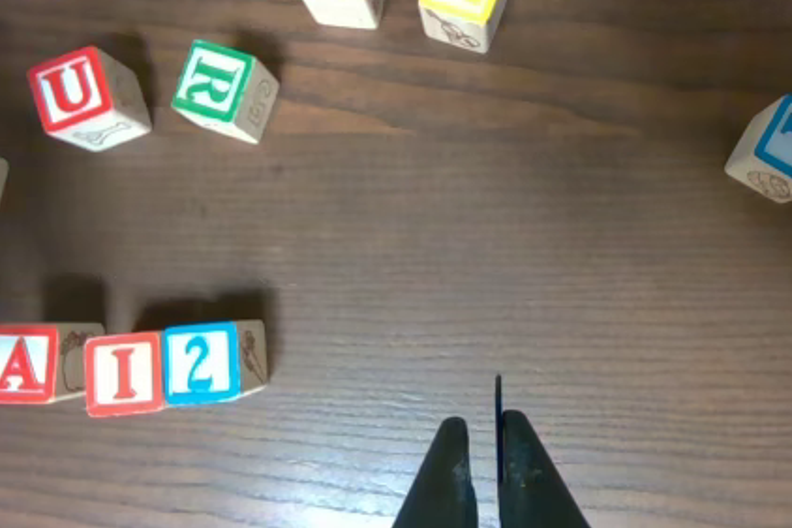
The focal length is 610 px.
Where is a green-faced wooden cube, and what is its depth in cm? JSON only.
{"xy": [224, 100], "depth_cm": 24.4}
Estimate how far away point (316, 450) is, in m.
0.26
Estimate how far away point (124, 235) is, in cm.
27.1
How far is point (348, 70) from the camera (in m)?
0.28
